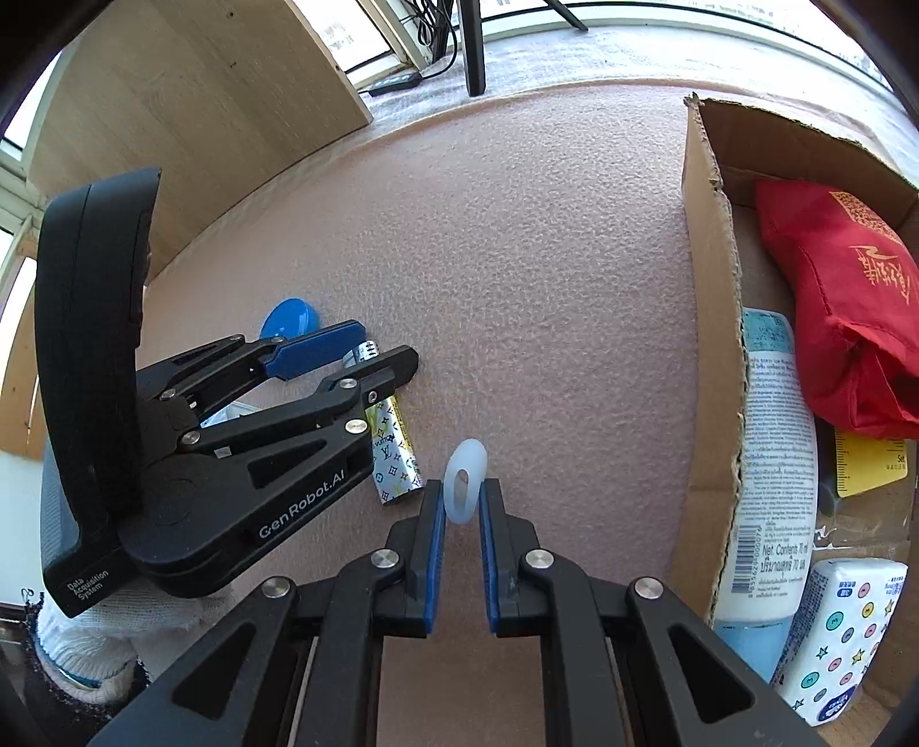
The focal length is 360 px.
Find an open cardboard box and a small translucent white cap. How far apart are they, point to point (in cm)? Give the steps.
Open cardboard box: at (704, 288), depth ≈ 10.7 cm
Small translucent white cap: at (464, 480), depth ≈ 11.6 cm
Difference in the image plane ≈ 11.5 cm
Depth difference = 11.6 − 10.7 = 0.9 cm
Distance = √(difference in the image plane² + depth difference²) = √(11.5² + 0.9²) = 11.5 cm
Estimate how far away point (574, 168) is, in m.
0.167
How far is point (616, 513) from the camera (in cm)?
12.5
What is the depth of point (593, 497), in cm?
13.0
